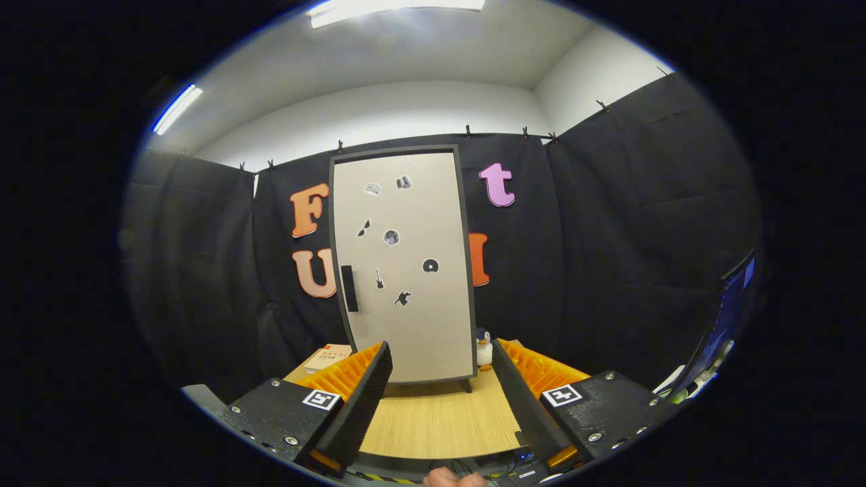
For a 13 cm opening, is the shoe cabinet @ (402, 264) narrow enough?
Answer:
Nope.
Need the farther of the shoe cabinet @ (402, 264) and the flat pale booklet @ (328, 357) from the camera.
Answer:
flat pale booklet
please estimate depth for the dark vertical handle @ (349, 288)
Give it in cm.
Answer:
46.9
